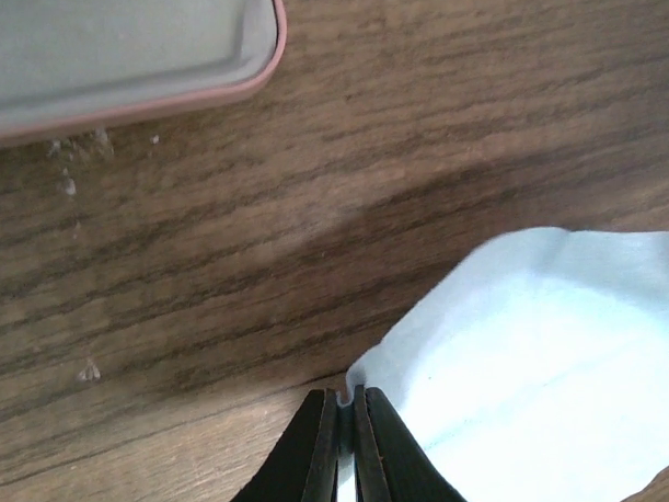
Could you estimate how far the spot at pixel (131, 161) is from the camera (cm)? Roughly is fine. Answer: I'd estimate 11 cm.
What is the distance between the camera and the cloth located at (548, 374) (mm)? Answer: The cloth located at (548, 374) sits about 125 mm away.
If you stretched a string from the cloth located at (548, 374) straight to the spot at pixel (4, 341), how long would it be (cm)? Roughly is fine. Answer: It's about 15 cm.
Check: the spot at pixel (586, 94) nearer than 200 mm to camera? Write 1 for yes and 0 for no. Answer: 1
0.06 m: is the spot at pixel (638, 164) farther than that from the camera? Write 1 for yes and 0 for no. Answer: 1
